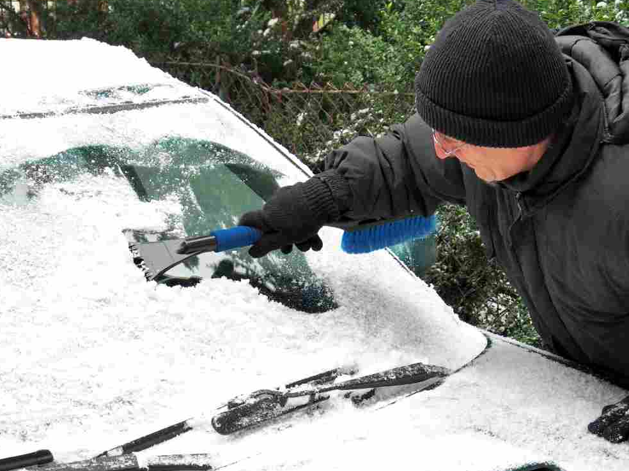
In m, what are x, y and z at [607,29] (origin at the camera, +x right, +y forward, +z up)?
(0.66, 1.87, 0.47)

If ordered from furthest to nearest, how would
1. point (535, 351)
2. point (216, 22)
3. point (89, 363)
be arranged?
point (216, 22) > point (535, 351) > point (89, 363)

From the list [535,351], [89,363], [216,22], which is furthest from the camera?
[216,22]

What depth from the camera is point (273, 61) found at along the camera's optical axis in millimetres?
5967

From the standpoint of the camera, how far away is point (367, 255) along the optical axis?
2256 mm

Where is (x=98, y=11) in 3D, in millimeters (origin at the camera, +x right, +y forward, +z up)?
(-1587, 6120, 1653)

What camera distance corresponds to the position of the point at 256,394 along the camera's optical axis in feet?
5.34

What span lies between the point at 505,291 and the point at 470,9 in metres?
2.39

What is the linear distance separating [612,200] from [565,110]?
20 centimetres

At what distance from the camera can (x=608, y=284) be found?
168 cm

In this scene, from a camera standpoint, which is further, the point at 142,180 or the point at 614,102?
the point at 142,180

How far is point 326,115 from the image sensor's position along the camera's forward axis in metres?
4.90

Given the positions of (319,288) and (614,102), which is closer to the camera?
(614,102)

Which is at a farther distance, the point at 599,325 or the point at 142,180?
the point at 142,180

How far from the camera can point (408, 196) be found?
2180mm

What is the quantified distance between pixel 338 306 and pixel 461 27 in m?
0.77

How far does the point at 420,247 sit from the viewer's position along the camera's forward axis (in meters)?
2.52

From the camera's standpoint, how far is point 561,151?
1.64 meters

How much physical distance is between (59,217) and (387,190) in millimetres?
813

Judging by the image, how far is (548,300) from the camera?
1.88 meters

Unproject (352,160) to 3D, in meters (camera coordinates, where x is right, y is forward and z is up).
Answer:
(0.10, 2.17, 0.20)

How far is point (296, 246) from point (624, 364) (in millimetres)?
831

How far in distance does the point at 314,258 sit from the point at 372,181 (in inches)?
10.2
